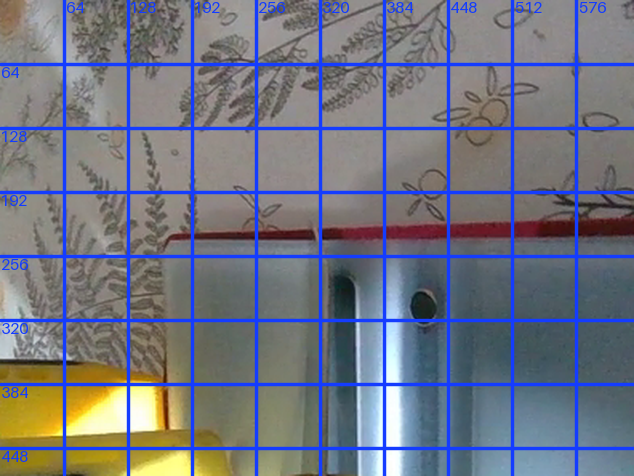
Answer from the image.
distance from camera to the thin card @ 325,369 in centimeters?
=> 12.6 cm
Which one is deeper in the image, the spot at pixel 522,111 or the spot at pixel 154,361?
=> The spot at pixel 154,361
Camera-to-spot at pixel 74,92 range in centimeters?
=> 22.0 cm
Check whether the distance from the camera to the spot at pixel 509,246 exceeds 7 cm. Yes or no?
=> Yes
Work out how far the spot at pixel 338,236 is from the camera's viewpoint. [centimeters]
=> 13.2 cm
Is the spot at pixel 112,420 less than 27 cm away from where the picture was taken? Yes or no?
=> Yes
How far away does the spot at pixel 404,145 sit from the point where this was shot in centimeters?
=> 12.0 cm
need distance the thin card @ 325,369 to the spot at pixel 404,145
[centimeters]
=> 4.7 cm
